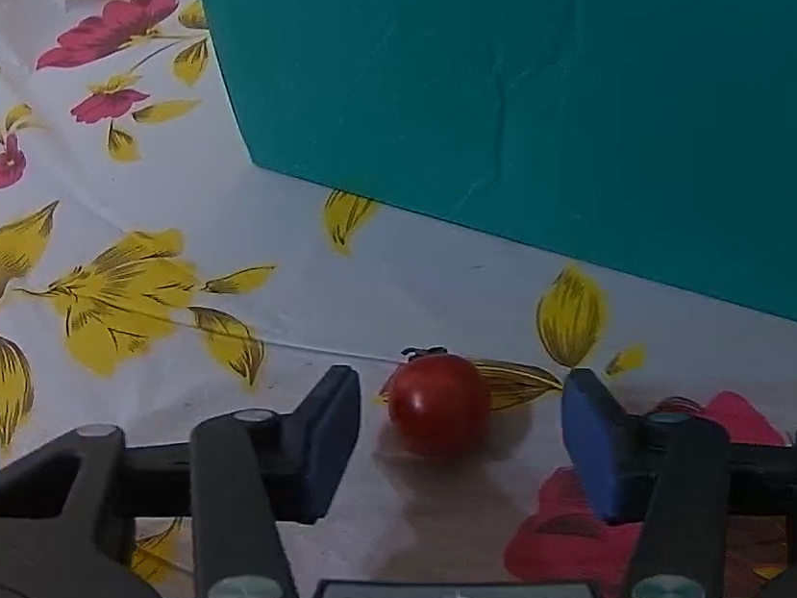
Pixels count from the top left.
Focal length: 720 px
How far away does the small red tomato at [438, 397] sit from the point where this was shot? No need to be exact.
16 centimeters
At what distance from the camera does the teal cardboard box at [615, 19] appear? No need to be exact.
15 centimeters
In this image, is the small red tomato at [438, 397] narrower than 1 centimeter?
No
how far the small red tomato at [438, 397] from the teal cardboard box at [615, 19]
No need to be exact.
9 centimeters
